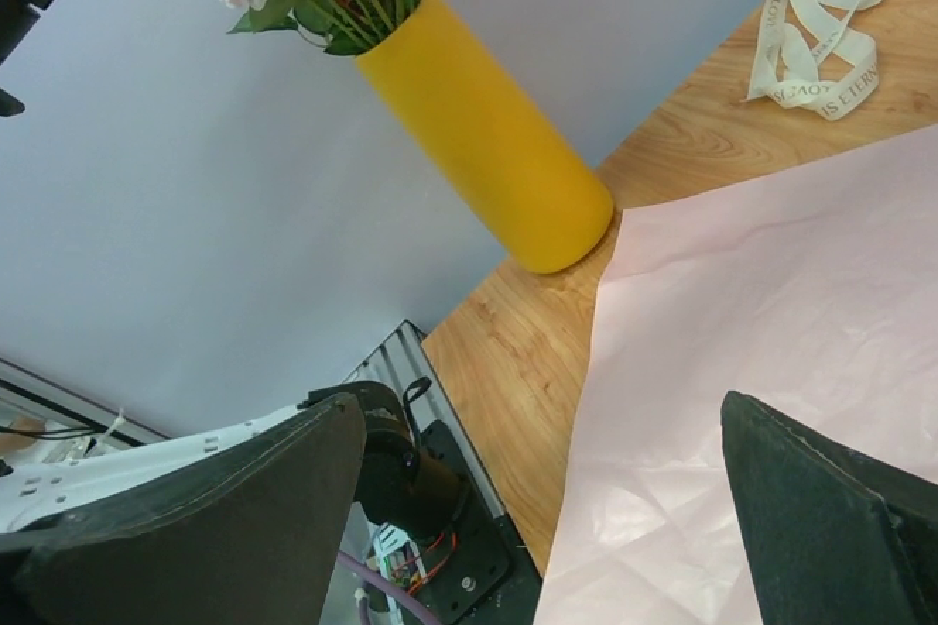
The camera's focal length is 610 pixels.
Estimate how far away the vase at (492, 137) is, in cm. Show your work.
Actual size ≈ 10.2 cm
Opposite edges: (447, 176), (532, 103)
Size in the image = √((532 − 447)² + (176 − 103)²) = 112 px
Distance = focal length × actual size ÷ size in the image = 610 × 10.2 ÷ 112 = 55.6 cm
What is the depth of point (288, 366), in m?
0.741
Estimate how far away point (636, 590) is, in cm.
38.0
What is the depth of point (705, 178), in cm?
57.8
